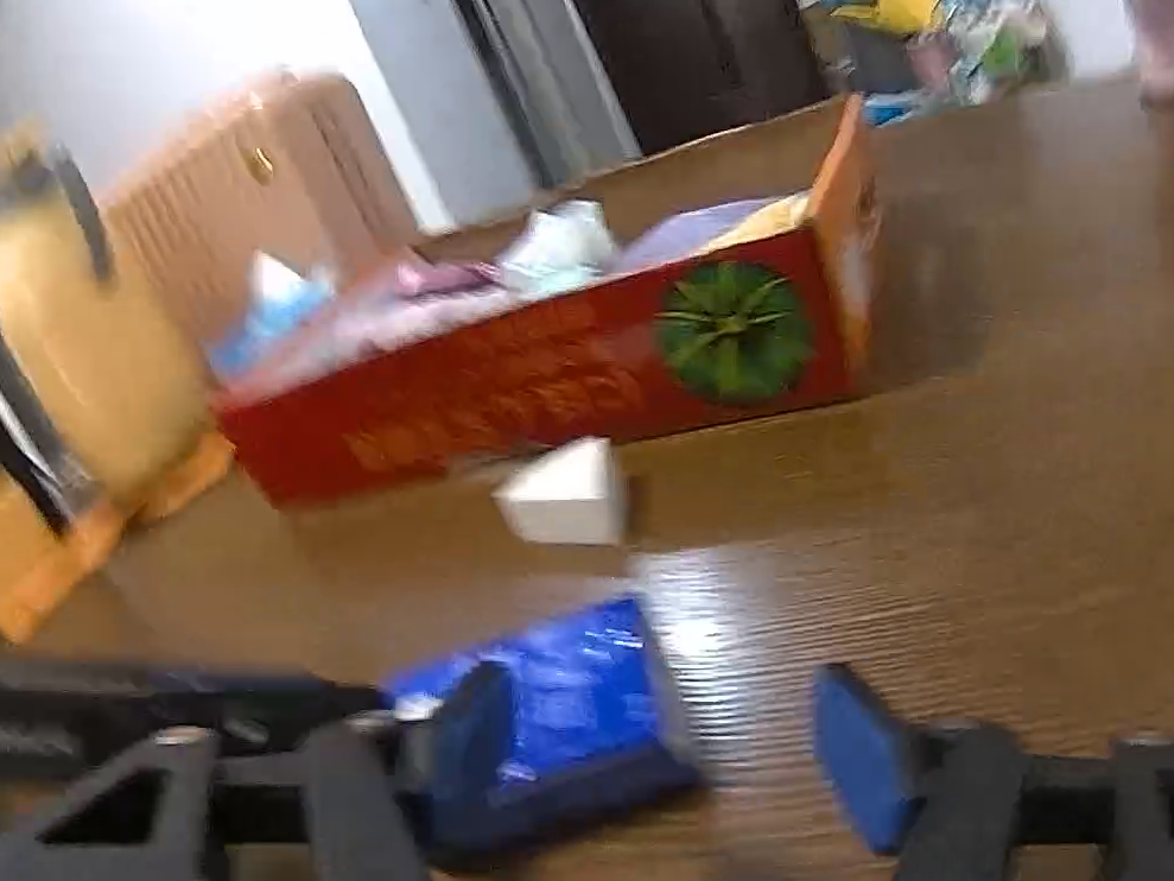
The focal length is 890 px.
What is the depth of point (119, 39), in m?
2.650
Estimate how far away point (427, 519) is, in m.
0.370
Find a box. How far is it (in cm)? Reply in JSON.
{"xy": [611, 359], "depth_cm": 33.4}
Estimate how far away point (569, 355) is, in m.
0.338
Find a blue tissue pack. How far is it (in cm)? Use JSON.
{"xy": [598, 745], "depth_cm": 18.9}
